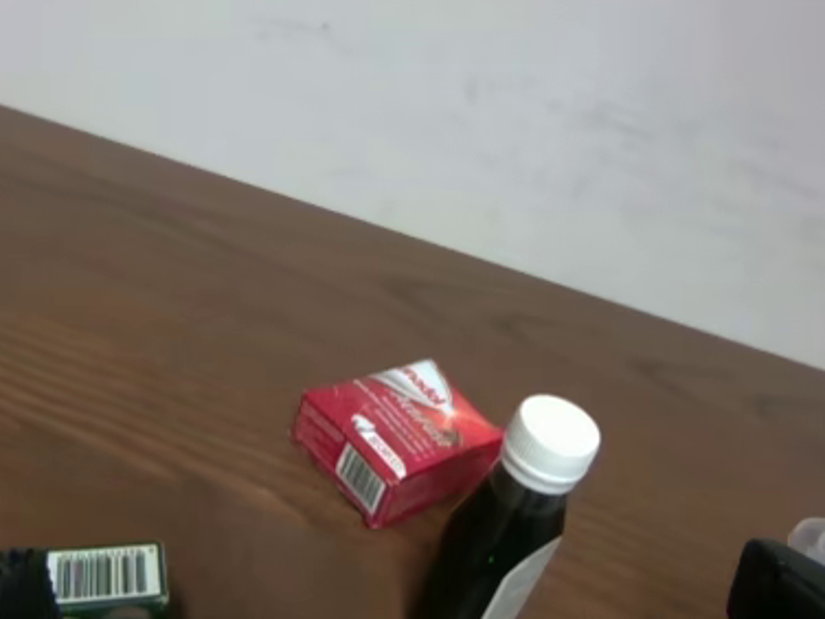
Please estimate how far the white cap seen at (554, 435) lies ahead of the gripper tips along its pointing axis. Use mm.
approximately 132 mm
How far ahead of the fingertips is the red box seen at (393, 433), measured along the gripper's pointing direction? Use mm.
approximately 209 mm
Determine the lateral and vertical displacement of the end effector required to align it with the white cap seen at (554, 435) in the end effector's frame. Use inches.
2.4 in right, 2.7 in down
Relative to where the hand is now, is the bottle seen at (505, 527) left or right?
right
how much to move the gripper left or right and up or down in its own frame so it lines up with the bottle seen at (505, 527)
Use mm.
47 mm right, 104 mm down
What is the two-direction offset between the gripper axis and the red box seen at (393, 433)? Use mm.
9 mm right, 120 mm down
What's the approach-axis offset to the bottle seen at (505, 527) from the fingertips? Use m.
approximately 0.127 m
